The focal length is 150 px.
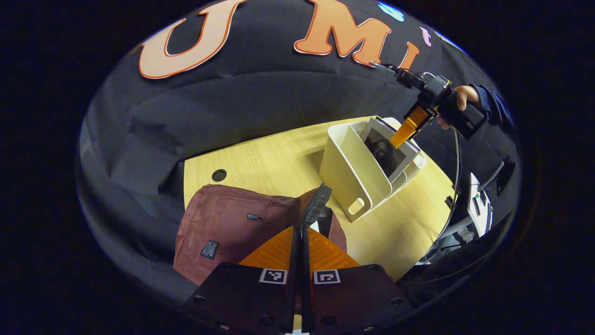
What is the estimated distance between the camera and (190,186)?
0.423 m

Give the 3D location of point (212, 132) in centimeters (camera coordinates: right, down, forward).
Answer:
(-28.1, -13.8, 42.2)

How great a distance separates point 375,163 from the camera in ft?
1.179

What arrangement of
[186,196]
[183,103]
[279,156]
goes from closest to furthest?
[183,103] → [186,196] → [279,156]

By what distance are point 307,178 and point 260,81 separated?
1.237ft

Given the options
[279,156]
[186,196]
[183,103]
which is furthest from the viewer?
[279,156]

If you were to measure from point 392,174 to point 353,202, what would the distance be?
0.143 meters

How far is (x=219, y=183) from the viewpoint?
0.454m

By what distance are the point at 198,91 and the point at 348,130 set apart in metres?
0.448

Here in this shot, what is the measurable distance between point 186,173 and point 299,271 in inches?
22.41

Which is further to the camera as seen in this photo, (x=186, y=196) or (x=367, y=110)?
(x=367, y=110)

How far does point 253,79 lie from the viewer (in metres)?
0.323

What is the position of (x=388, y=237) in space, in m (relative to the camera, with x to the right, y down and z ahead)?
(0.293, 0.247, 0.365)

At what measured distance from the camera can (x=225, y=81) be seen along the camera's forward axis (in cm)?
28.7

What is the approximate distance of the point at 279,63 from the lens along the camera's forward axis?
0.302 metres

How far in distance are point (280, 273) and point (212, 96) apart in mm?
438

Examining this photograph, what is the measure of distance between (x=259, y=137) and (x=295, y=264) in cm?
55.4

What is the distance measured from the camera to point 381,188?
36.2 cm

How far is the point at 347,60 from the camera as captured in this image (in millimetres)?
351

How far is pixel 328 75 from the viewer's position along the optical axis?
40.0cm

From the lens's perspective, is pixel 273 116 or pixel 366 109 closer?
pixel 273 116

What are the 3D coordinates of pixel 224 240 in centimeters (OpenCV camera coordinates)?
(-15.9, 17.6, 26.3)
